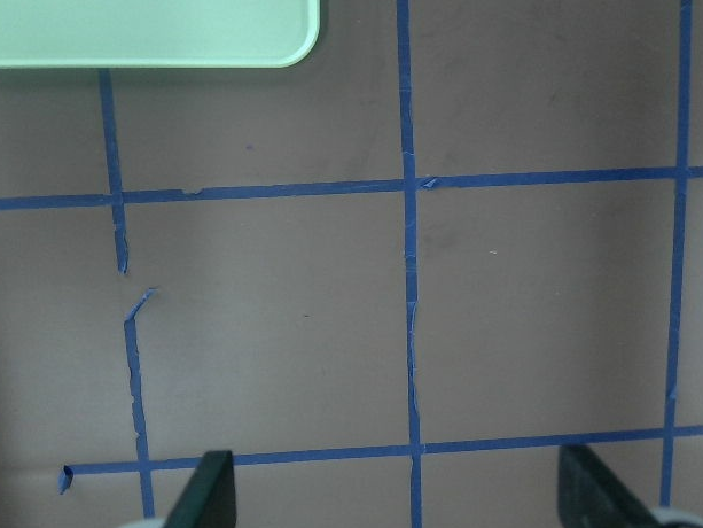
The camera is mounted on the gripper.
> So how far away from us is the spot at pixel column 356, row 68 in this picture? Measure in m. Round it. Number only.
0.44
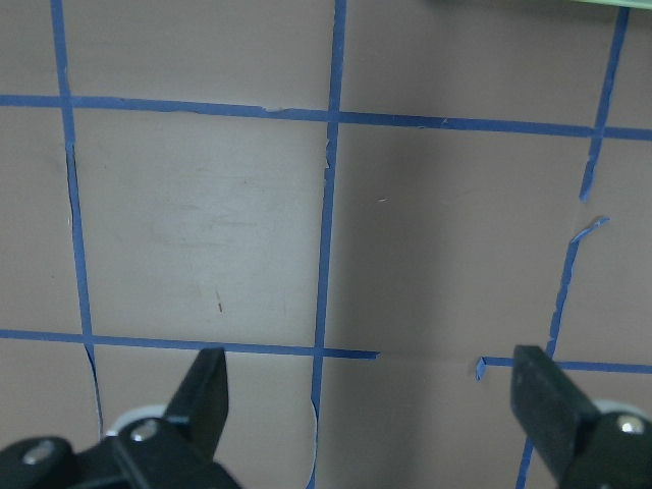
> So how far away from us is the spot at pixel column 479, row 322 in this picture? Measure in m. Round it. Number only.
0.48
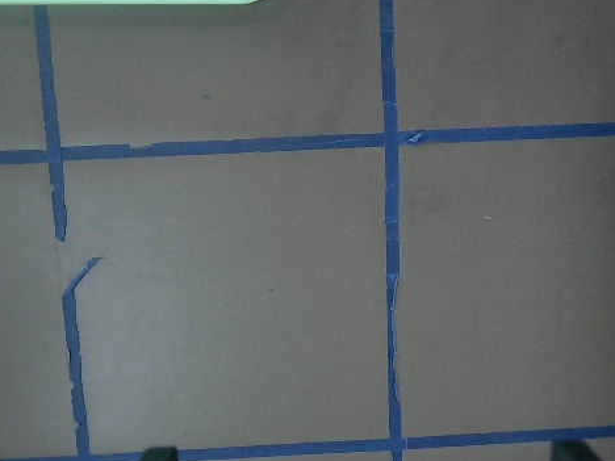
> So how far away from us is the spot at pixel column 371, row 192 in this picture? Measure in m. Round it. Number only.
0.46
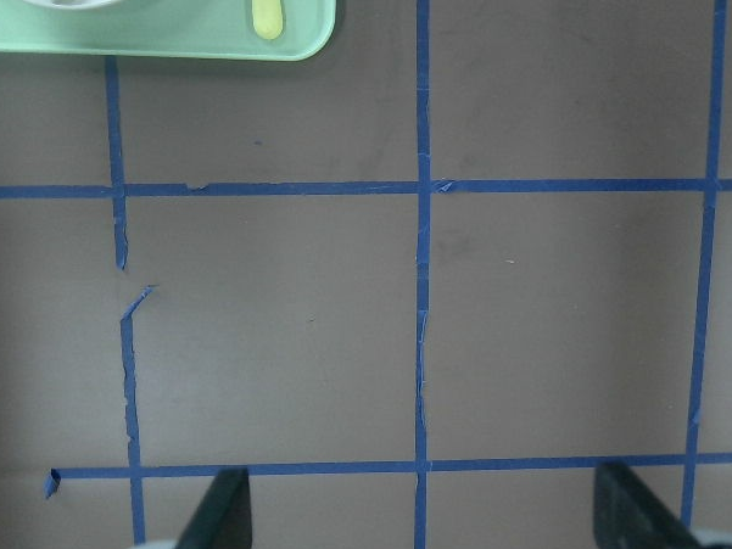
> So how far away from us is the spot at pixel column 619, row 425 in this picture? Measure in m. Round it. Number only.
0.50
